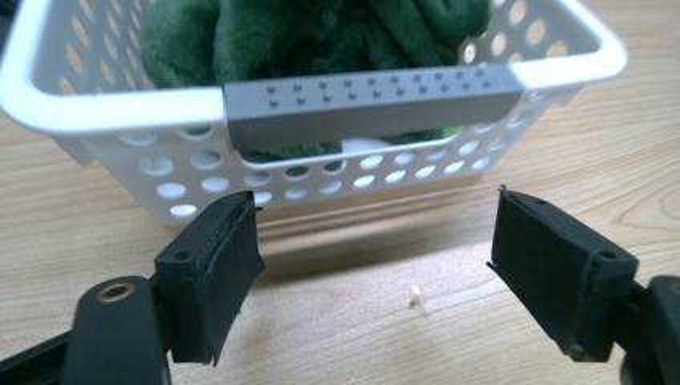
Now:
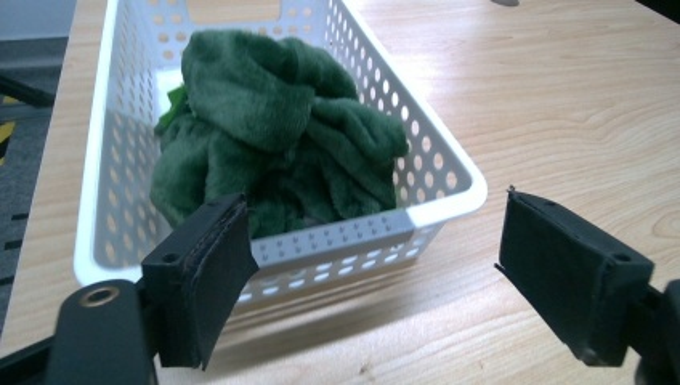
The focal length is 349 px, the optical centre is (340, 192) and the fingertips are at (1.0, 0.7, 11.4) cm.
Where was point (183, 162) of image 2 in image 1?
[185, 5]
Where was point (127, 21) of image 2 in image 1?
out of view
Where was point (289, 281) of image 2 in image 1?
[322, 180]
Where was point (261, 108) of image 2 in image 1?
out of view
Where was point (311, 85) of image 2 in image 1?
out of view
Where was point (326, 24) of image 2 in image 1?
out of view
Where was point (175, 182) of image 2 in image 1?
[174, 31]
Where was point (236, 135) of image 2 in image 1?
out of view
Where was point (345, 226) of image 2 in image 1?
[423, 75]
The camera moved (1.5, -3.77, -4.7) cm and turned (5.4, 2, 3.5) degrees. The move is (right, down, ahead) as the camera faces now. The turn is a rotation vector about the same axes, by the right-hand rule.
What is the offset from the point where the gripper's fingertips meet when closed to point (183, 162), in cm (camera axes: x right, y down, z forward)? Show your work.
Match in image 1: (185, 5)
Lens distortion: small
Corrected for the turn = (185, 5) rotated by (-5.4, -2, -3.5) degrees = (167, 52)
Disparity in y = 52 − 162 = -110 px
Pixels from centre = 52 − 192 = -140 px
Depth = (focal length × move down − pixels from centre × move ahead) ÷ disparity = (349 × (-3.77) − (-140) × (-4.7)) ÷ (-110) = (-1315.73 − 658) ÷ (-110) = -1973.73 ÷ (-110) = 17.9 cm
Right of the camera = (x − centre x) × depth ÷ focal length = (183 − 340) × 17.9 ÷ 349 = -8.1 cm
Down from the camera = (y − centre y) × depth ÷ focal length = (162 − 192) × 17.9 ÷ 349 = -1.5 cm
From the fingertips = (right, down, depth) − fingertips = (-8.1, -1.5, 17.9) − (1.0, 0.7, 11.4) = (-9.1, -2.2, 6.5) cm
Would the fingertips close on that exact spot? no
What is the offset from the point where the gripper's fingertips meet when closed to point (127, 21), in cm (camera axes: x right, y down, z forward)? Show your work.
Match in image 1: out of view, so can't triangulate
Depth ≈ 25.1 cm
Right of the camera ≈ -15.5 cm
Down from the camera ≈ -12.5 cm
From the fingertips = (right, down, depth) − fingertips = (-15.5, -12.5, 25.1) − (1.0, 0.7, 11.4) = (-16.5, -13.2, 13.7) cm
Would the fingertips close on that exact spot? no
